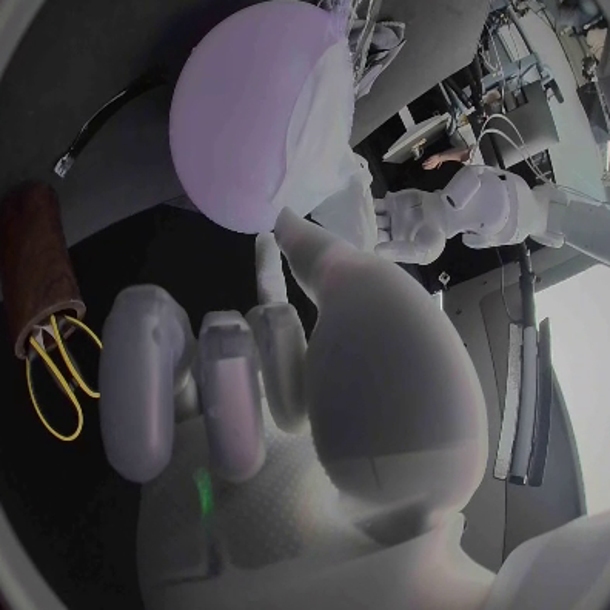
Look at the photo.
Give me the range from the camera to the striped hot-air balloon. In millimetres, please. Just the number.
no striped hot-air balloon visible
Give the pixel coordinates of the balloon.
245,116
